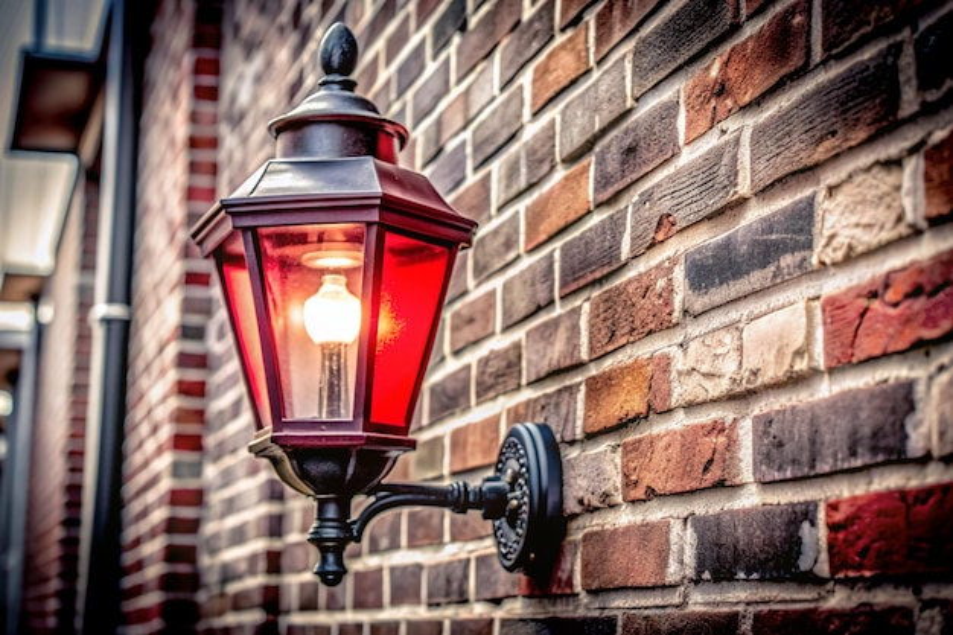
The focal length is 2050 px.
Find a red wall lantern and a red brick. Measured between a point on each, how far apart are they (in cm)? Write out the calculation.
Red wall lantern: at (352, 317), depth: about 173.1 cm
Red brick: at (681, 460), depth: about 159.2 cm
Offset in the image plane: about 28.6 cm
Depth offset = 173.1 - 159.2 = 13.9 cm
Distance = sqrt(offset in the image plane^2 + depth offset^2) = sqrt(28.6^2 + 13.9^2) = 31.8 cm
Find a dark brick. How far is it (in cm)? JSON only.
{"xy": [833, 433], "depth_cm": 140.9}
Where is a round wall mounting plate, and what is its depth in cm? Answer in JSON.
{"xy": [530, 500], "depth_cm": 180.3}
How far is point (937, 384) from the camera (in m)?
1.32
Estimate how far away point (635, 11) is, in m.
1.73
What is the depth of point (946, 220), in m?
1.33
